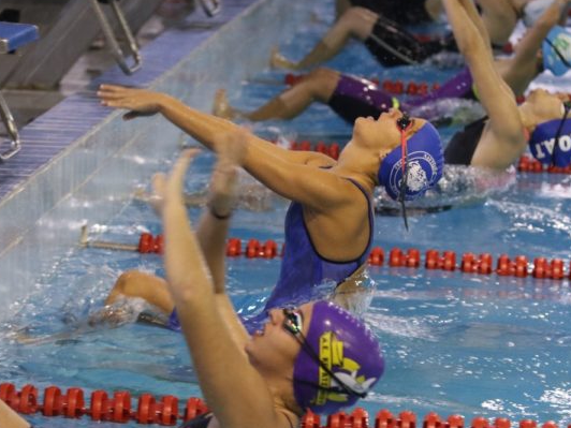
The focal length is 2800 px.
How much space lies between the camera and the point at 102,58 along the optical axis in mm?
15899

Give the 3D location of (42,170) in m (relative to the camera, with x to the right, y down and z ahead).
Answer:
(-0.92, -0.17, 10.63)

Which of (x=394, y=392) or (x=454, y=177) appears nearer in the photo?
(x=394, y=392)

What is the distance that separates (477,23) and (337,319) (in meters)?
7.71

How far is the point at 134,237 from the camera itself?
1187cm

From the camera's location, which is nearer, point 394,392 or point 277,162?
point 277,162

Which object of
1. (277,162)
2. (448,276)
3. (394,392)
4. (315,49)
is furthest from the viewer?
(315,49)

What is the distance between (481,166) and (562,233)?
536mm

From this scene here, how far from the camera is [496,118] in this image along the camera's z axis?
11.8 metres

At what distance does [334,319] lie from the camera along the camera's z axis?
200 inches

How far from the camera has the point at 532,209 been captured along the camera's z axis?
13.4 meters

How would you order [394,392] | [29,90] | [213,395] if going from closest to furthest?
[213,395] → [394,392] → [29,90]

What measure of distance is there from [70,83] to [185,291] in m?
9.79

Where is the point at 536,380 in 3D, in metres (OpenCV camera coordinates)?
(0.84, 0.56, 9.42)

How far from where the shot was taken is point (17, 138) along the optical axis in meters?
10.8

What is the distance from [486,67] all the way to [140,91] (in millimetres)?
3906

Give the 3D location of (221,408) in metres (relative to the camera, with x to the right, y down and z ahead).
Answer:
(-0.11, 0.34, 4.96)

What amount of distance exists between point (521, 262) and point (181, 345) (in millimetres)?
2369

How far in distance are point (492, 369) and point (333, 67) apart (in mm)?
9340

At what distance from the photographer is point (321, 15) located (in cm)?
2201

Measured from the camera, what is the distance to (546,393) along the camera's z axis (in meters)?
9.20

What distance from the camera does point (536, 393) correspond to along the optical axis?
9.19 m

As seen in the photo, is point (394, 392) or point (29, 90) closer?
point (394, 392)
